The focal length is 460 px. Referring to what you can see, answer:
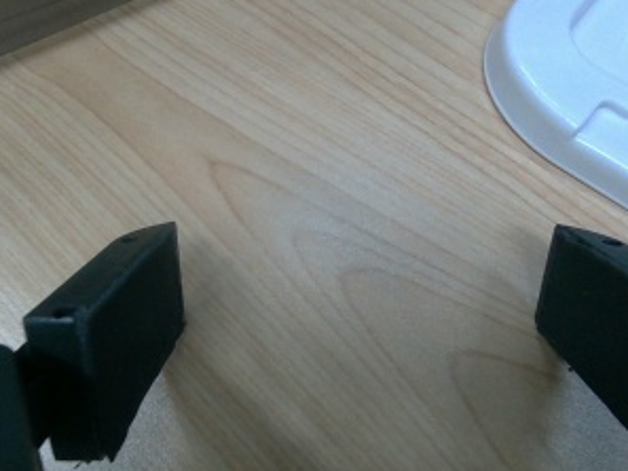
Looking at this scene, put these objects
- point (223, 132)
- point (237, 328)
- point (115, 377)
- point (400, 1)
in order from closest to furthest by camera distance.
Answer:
point (115, 377) < point (237, 328) < point (223, 132) < point (400, 1)

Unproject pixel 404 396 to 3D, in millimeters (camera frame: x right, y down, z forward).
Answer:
(19, 33, 94)

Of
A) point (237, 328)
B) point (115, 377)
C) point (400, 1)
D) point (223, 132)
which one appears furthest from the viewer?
point (400, 1)

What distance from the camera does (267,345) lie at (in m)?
0.10

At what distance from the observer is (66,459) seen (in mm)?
64

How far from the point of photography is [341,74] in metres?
0.14

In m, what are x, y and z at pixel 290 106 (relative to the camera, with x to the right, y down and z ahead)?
(-0.007, -0.037, 0.130)

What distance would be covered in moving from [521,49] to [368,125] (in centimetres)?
4.6

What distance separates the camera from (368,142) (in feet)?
0.41

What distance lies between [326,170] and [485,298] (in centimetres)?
5.0

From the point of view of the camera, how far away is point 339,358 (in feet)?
0.32

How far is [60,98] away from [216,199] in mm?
60

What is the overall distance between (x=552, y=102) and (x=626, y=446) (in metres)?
0.08

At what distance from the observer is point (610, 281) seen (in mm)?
72

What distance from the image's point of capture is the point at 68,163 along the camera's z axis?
0.399 feet

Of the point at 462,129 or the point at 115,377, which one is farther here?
the point at 462,129

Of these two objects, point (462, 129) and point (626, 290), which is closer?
point (626, 290)

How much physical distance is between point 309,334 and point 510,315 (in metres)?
0.04

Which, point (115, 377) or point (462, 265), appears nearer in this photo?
point (115, 377)

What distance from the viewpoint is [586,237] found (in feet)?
0.26

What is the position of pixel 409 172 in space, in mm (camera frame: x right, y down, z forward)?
(25, -17, 119)

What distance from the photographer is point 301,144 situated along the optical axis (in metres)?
0.12

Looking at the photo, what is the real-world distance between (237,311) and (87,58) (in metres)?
0.10
